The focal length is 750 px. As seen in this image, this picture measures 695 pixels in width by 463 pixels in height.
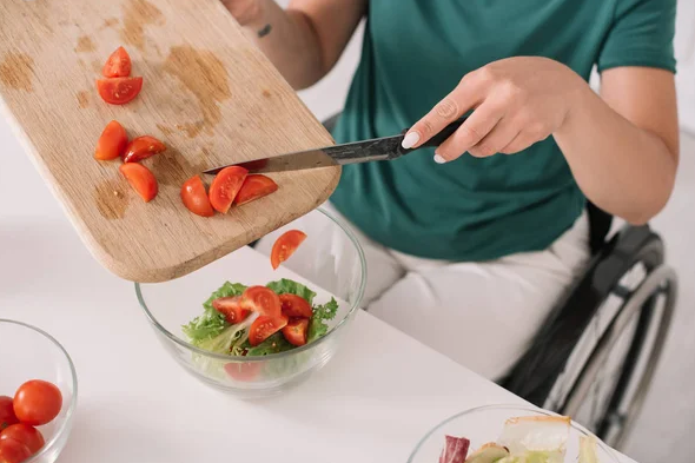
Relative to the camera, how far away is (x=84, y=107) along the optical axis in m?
1.00

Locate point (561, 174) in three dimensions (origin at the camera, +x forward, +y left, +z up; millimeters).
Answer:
(1432, -408, 108)

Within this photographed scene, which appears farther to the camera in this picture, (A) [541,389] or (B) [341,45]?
(B) [341,45]

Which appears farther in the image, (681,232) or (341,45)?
(681,232)

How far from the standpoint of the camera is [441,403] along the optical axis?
3.08 ft

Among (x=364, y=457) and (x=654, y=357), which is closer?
(x=364, y=457)

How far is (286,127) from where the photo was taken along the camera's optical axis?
1.02 metres

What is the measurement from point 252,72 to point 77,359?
1.50ft

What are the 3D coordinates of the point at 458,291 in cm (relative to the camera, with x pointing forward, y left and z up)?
(137, -20, -11)

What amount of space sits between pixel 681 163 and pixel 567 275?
4.83ft

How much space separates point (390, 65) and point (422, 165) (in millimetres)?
195

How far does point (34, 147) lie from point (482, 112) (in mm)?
556

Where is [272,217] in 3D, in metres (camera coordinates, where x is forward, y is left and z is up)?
(0.92, 0.09, 0.02)

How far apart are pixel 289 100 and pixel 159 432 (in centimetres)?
47

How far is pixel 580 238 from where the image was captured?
4.90ft

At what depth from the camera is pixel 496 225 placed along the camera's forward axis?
1.43m

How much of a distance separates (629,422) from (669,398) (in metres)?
0.33

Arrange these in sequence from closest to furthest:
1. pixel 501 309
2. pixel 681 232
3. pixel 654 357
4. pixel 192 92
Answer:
pixel 192 92, pixel 501 309, pixel 654 357, pixel 681 232

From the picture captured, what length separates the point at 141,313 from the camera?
1.00 m

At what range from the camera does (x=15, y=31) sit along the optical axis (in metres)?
1.07

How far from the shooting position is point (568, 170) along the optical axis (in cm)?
143

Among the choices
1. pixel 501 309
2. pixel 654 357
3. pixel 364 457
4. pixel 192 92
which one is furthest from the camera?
pixel 654 357

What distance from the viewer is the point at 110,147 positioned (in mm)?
937
